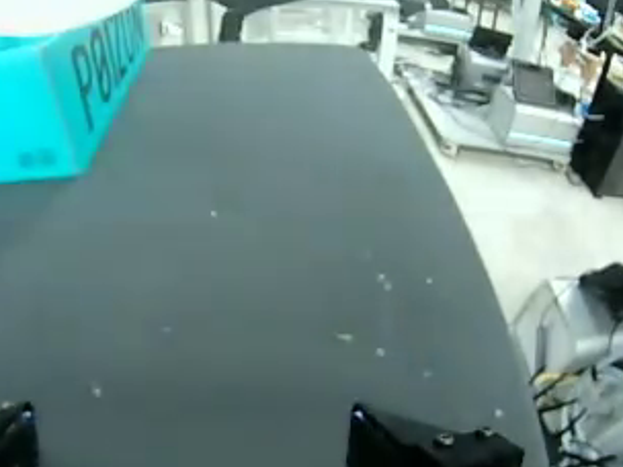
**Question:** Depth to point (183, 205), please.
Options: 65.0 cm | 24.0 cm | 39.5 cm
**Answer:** 39.5 cm

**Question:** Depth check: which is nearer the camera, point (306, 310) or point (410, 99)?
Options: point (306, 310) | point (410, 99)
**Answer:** point (306, 310)

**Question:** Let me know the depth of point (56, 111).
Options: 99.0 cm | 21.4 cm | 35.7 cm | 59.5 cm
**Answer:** 35.7 cm

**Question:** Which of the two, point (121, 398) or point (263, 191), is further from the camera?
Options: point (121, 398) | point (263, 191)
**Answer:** point (263, 191)

